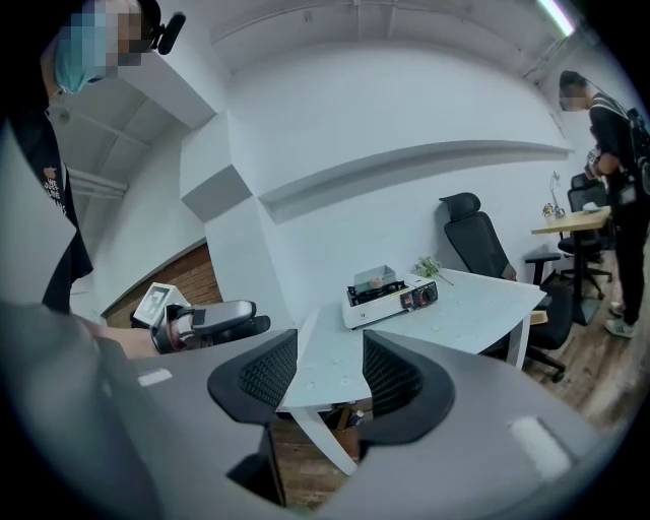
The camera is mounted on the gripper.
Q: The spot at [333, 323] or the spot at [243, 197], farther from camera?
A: The spot at [243, 197]
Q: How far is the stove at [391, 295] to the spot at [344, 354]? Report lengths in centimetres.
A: 24.5 centimeters
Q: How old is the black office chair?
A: Can't tell from the photo.
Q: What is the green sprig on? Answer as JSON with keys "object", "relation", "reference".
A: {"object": "green sprig", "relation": "on", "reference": "white table"}
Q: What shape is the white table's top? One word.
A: Rectangular
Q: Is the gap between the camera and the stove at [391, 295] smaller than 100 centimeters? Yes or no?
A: Yes
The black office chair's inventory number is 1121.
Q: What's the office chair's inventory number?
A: The office chair's inventory number is 1121.
